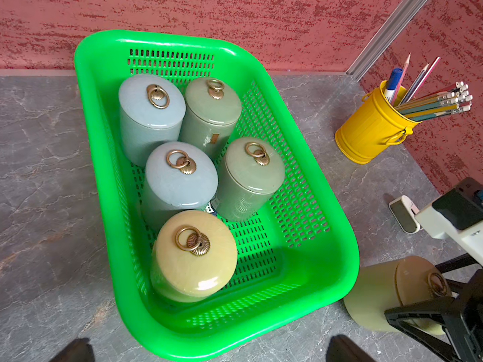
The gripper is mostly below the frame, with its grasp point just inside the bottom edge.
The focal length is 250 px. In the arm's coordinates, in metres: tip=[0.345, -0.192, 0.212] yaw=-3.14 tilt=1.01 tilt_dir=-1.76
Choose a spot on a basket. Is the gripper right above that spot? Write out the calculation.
Basket: at (196, 350)
Where the gripper would land: (168, 353)
Gap right in the image: about 0.021 m
Gap up in the image: about 0.002 m
Image right, in the arm's axes = (cos(yaw), sin(yaw)) = (cos(-3.14), sin(-3.14)) = (-1.000, -0.002)
Image up, in the arm's axes = (-sin(yaw), cos(yaw)) = (0.002, -1.000)
Move = gap right * image right + gap up * image up = 0.021 * (-1.000, -0.002) + 0.002 * (0.002, -1.000) = (-0.021, -0.002) m
Goal = tip + move = (0.345, -0.192) + (-0.021, -0.002) = (0.324, -0.194) m
Distance to move = sqrt((-0.021)^2 + (-0.002)^2) = 0.021 m
Lined up (within 0.02 m)? 0.021 >= 0.02, so no
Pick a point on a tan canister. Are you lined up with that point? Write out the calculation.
Tan canister: at (193, 257)
Where the gripper would land: (168, 353)
Gap right in the image: about 0.016 m
Gap up in the image: about 0.070 m
Image right, in the arm's axes = (cos(yaw), sin(yaw)) = (cos(-3.14), sin(-3.14)) = (-1.000, -0.002)
Image up, in the arm's axes = (-sin(yaw), cos(yaw)) = (0.002, -1.000)
Move = gap right * image right + gap up * image up = 0.016 * (-1.000, -0.002) + 0.070 * (0.002, -1.000) = (-0.016, -0.070) m
Goal = tip + move = (0.345, -0.192) + (-0.016, -0.070) = (0.329, -0.262) m
Distance to move = sqrt((-0.016)^2 + (-0.070)^2) = 0.072 m
Lined up (within 0.02 m)? 0.072 >= 0.02, so no
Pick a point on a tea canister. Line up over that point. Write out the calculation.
Tea canister: at (392, 292)
Where the gripper would land: (168, 353)
Gap right in the image: about 0.249 m
Gap up in the image: about 0.058 m
Image right, in the arm's axes = (cos(yaw), sin(yaw)) = (cos(-3.14), sin(-3.14)) = (-1.000, -0.002)
Image up, in the arm's axes = (-sin(yaw), cos(yaw)) = (0.002, -1.000)
Move = gap right * image right + gap up * image up = 0.249 * (-1.000, -0.002) + 0.058 * (0.002, -1.000) = (-0.249, -0.058) m
Goal = tip + move = (0.345, -0.192) + (-0.249, -0.058) = (0.096, -0.250) m
Distance to move = sqrt((-0.249)^2 + (-0.058)^2) = 0.256 m
Lined up before moving (within 0.02 m)? 0.256 >= 0.02, so no
